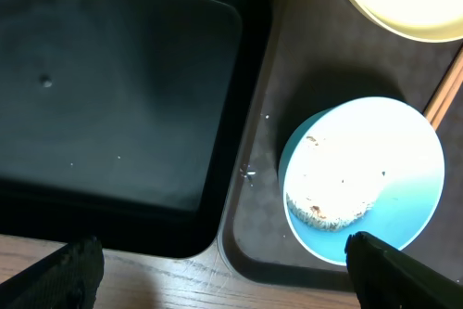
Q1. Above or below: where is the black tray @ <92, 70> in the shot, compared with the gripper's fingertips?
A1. Above.

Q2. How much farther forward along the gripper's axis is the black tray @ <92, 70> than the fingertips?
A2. 5.4 inches.

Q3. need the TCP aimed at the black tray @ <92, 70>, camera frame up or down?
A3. Up.

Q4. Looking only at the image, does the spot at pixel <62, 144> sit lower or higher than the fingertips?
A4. Higher.

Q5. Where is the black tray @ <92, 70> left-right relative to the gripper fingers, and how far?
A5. Left by 3.6 inches.

